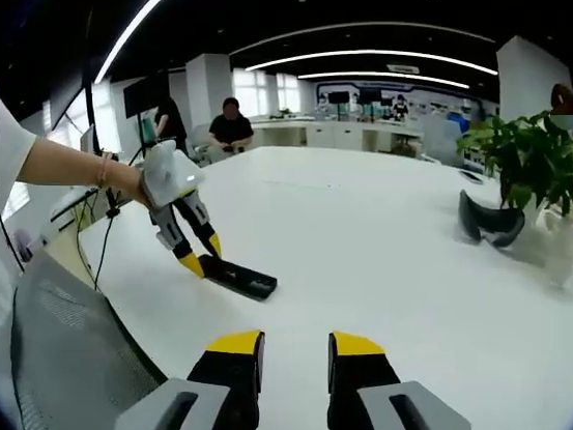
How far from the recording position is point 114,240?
449 mm

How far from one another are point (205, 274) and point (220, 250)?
5.1 centimetres

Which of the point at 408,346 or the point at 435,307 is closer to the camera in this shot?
the point at 408,346

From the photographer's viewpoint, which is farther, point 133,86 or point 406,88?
point 406,88

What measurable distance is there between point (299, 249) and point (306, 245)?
0.017 meters

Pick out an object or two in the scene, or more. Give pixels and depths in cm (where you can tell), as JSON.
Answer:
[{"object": "table", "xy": [375, 261], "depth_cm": 32.7}, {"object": "dark curved headset", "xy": [491, 220]}, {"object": "potted plant", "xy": [528, 158]}]

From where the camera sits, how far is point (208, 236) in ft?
1.121

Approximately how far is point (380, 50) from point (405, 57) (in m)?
0.772

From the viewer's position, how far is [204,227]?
0.338 meters

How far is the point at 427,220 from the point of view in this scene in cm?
42.1

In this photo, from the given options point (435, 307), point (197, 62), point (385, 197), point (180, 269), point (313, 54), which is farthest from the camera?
point (313, 54)

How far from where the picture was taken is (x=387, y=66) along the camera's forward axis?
3846 mm

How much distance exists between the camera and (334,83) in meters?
4.745

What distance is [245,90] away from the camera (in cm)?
417.1

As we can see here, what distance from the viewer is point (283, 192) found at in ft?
2.016

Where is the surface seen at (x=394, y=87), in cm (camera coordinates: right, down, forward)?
(257.6, -314.2, 418.2)

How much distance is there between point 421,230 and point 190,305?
0.444m

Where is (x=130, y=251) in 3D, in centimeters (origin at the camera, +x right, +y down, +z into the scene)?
(-36.2, 7.9, 40.5)
